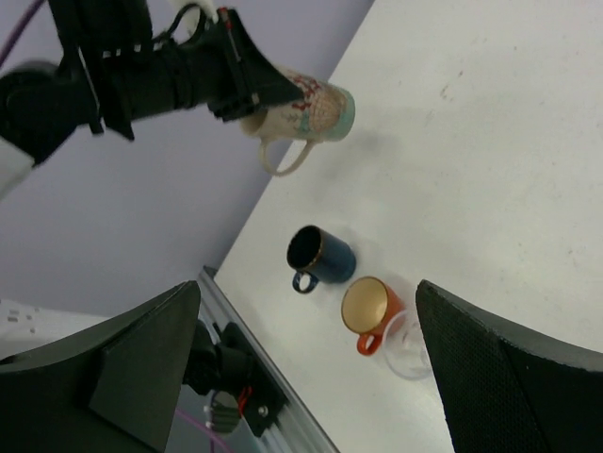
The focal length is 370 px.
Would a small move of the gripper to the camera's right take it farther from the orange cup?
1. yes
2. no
2
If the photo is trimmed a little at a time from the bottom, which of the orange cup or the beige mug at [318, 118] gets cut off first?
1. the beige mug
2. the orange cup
2
